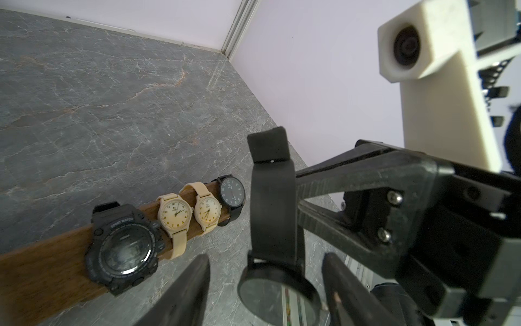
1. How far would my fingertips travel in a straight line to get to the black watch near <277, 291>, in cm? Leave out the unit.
2
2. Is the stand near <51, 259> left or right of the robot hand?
left
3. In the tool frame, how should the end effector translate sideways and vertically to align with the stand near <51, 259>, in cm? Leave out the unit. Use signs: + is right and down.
[-15, 3]
